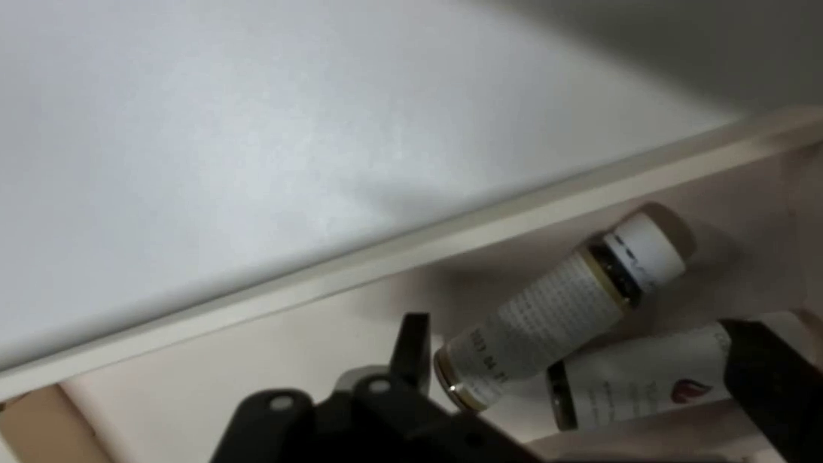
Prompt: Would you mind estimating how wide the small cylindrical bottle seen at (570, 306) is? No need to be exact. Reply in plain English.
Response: Maybe 24 mm.

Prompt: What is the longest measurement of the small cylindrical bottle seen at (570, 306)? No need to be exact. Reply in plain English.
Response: It measures roughly 91 mm.

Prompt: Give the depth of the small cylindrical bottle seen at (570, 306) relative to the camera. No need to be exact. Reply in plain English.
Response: Roughly 162 mm from the viewpoint.

